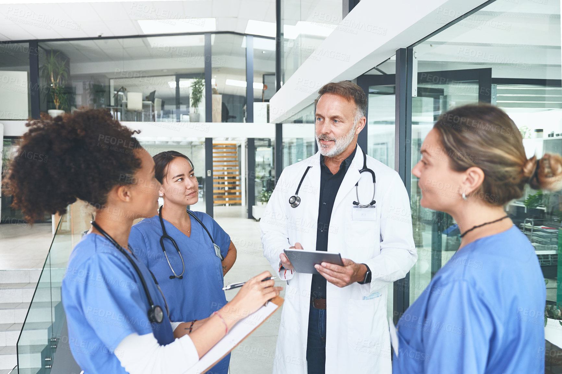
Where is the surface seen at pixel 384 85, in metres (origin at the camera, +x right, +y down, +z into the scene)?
(0.89, -0.87, 3.19)

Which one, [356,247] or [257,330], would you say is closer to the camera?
[356,247]

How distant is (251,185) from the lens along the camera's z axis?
38.7 ft

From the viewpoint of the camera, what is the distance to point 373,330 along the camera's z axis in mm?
1769

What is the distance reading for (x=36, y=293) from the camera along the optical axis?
336cm

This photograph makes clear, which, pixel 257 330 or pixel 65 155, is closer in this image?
pixel 65 155

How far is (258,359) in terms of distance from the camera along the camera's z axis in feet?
11.0

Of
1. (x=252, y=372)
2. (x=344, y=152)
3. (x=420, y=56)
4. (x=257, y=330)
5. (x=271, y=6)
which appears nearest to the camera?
(x=344, y=152)

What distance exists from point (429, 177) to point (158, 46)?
10.9 metres

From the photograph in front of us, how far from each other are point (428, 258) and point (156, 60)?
401 inches

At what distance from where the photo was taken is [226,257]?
7.15ft

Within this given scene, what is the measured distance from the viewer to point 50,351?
12.0 feet

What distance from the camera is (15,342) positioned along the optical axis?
5414mm

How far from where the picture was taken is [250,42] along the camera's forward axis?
1095 centimetres

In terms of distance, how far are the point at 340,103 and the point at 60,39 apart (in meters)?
10.7

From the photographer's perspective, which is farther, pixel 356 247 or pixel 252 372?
pixel 252 372

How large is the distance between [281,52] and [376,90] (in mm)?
4847

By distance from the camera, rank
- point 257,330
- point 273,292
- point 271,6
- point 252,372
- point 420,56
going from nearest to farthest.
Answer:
point 273,292, point 420,56, point 252,372, point 257,330, point 271,6

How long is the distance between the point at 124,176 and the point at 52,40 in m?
11.3

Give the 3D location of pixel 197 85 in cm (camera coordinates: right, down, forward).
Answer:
(-240, -292, 1065)

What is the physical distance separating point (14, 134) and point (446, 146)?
11488 millimetres

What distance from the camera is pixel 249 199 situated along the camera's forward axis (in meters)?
11.8

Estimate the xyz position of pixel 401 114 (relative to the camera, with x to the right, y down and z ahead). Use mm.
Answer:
(851, -514, 2602)
